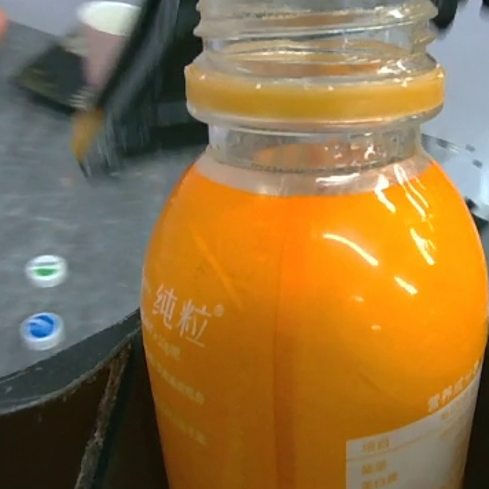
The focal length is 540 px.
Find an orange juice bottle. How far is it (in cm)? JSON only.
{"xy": [315, 300], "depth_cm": 7.1}
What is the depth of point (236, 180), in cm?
7.6
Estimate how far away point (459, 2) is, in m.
0.271
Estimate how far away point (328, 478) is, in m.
0.077
